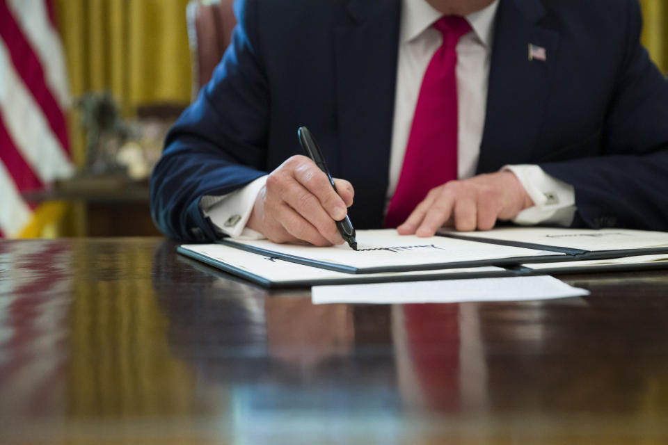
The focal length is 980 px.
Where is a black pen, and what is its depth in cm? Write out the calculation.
Position in the image: (322, 164)
Edge pixels: (301, 126), (355, 249)
Size in the image = √((355 - 301)² + (249 - 126)²) = 134 px
True size ≈ 13.3 cm
Distance = focal length · true size / size in the image = 980 · 13.3 / 134 = 97.3 cm
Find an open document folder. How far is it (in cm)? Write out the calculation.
Position in the image: (398, 254)
Edge pixels: (223, 243), (565, 254)
Size in the image = √((565 - 223)² + (254 - 243)²) = 342 px
True size ≈ 29.7 cm
Distance = focal length · true size / size in the image = 980 · 29.7 / 342 = 85.1 cm
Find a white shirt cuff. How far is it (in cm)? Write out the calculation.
Position in the image: (544, 197)
Edge pixels: (514, 165), (570, 224)
Size in the image = √((570 - 514)² + (224 - 165)²) = 81 px
True size ≈ 9.5 cm
Distance = focal length · true size / size in the image = 980 · 9.5 / 81 = 114.9 cm
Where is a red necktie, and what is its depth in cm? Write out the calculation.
Position in the image: (431, 128)
Edge pixels: (399, 224), (458, 17)
Size in the image = √((458 - 399)² + (224 - 17)²) = 215 px
True size ≈ 27.8 cm
Distance = focal length · true size / size in the image = 980 · 27.8 / 215 = 126.7 cm
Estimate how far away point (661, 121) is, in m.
1.274
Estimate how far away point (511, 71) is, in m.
1.268
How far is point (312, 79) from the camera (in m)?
1.276
